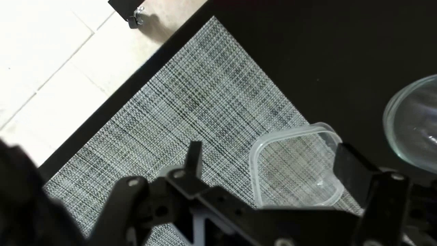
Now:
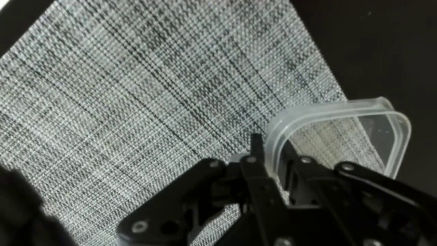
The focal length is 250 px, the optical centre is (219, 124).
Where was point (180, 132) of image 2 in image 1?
[209, 161]
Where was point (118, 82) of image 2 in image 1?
[171, 132]
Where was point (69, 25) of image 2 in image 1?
[145, 102]
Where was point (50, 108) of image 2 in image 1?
[128, 152]
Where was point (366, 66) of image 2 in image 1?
[321, 108]
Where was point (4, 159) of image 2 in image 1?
[95, 189]
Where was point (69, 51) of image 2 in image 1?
[144, 116]
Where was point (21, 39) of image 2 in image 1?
[118, 112]
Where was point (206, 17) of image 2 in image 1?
[221, 90]
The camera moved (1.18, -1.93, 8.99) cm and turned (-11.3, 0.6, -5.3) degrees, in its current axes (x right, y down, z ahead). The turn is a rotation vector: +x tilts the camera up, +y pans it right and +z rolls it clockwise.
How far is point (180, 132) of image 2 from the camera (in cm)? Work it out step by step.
In image 1: (209, 161)
Lens distortion: small
Without the rotation = (209, 161) rotated by (11.3, -0.6, 5.3) degrees = (205, 110)
Parallax in x = 205 - 180 = 25 px
Pixels from centre = 205 - 219 = -14 px
Depth = (focal length × move right - pixels from centre × move ahead) / parallax = (250 × 1.18 - (-14) × 8.99) / 25 = (295 - (-125.86)) / 25 = 420.86 / 25 = 16.8 cm
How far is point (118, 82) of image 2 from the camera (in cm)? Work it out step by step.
In image 1: (171, 132)
Lens distortion: small
Without the rotation = (171, 132) rotated by (11.3, -0.6, 5.3) degrees = (169, 78)
Parallax in x = 169 - 118 = 51 px
Pixels from centre = 169 - 219 = -50 px
Depth = (focal length × move right - pixels from centre × move ahead) / parallax = (250 × 1.18 - (-50) × 8.99) / 51 = (295 - (-449.5)) / 51 = 744.5 / 51 = 14.6 cm
